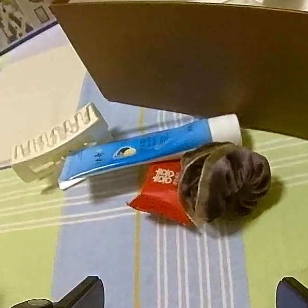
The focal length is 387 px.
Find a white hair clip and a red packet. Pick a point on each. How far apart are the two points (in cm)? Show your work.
White hair clip: at (57, 143), depth ≈ 30.7 cm
Red packet: at (160, 190), depth ≈ 27.4 cm
Difference across the image ≈ 9.8 cm
Depth difference = 30.7 − 27.4 = 3.3 cm
Distance = √(difference across the image² + depth difference²) = √(9.8² + 3.3²) = 10.3 cm
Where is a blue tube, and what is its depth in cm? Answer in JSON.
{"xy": [139, 153], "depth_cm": 30.0}
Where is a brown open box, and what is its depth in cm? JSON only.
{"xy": [294, 98], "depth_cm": 25.6}
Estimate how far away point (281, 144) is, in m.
0.30
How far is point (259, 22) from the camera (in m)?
0.21
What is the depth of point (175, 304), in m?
0.25
